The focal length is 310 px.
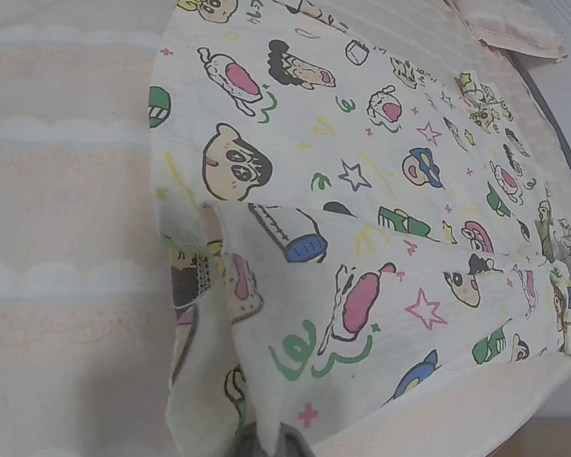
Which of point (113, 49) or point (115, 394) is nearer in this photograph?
point (115, 394)

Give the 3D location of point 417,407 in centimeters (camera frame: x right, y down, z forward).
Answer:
(8.4, 10.8, 16.2)

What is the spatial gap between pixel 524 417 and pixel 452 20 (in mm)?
754

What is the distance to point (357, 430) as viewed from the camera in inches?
5.45

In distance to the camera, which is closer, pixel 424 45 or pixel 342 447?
pixel 342 447

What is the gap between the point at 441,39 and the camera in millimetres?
466

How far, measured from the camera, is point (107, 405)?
9.6 centimetres

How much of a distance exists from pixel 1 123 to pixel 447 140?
0.35 meters

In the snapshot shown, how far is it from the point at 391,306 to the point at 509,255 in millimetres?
177

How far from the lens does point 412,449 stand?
15.0cm

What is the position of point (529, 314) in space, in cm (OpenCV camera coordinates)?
(23.2, 7.4, 23.7)

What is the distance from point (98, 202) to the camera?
127mm

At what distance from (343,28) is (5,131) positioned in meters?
0.28

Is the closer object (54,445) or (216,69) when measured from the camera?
(54,445)

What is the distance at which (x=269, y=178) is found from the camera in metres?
0.17

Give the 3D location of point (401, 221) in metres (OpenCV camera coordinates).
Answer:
(0.082, -0.006, 0.213)

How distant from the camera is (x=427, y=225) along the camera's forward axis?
8.82 inches

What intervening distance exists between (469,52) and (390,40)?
12.50 inches

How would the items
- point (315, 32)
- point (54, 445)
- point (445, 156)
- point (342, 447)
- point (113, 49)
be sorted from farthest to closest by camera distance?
1. point (445, 156)
2. point (315, 32)
3. point (113, 49)
4. point (342, 447)
5. point (54, 445)

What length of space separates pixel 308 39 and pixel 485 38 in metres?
0.73

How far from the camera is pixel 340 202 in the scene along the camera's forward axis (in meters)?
0.19

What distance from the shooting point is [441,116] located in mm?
305

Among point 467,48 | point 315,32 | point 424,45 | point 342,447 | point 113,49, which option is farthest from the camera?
point 467,48
